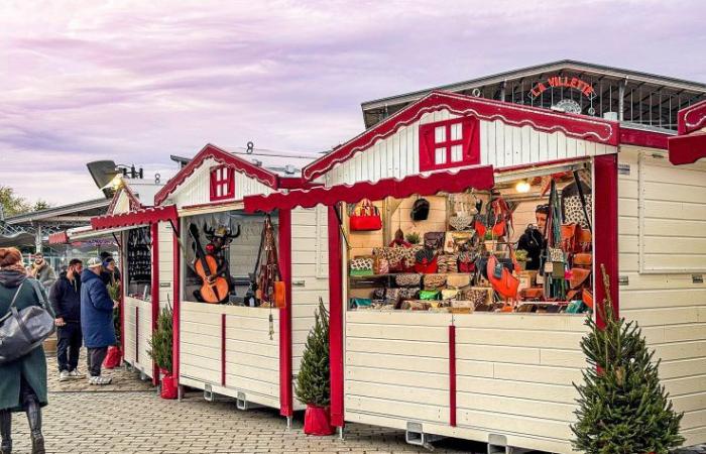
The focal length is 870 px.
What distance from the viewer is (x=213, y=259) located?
33.2ft

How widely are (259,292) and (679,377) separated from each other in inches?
174

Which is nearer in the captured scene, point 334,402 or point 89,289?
point 334,402

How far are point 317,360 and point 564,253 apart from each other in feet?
8.54

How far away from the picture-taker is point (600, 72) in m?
20.1

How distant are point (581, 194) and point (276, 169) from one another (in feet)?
12.0

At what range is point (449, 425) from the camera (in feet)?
22.8

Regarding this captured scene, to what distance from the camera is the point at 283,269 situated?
8.51 m

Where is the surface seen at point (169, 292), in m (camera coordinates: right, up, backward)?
(-2.32, -0.82, -10.98)

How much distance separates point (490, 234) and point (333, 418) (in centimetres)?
230

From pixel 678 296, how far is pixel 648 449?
4.24ft

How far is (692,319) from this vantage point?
6.40 m

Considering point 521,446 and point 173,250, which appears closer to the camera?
point 521,446

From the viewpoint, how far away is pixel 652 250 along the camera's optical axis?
616 cm

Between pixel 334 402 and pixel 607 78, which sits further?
pixel 607 78

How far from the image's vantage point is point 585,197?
21.4ft

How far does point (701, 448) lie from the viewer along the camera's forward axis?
6934 mm

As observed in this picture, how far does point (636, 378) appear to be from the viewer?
5574 mm

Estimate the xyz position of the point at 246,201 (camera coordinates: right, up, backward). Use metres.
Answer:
(-1.02, 0.25, -8.35)

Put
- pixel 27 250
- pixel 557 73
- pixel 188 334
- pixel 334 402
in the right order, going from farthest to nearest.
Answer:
pixel 27 250, pixel 557 73, pixel 188 334, pixel 334 402

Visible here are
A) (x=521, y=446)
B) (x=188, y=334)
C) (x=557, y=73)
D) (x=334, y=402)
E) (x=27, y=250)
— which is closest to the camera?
(x=521, y=446)

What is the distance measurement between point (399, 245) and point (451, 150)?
6.03 feet

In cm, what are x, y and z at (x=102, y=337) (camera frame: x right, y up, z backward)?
(-342, -151, -1183)
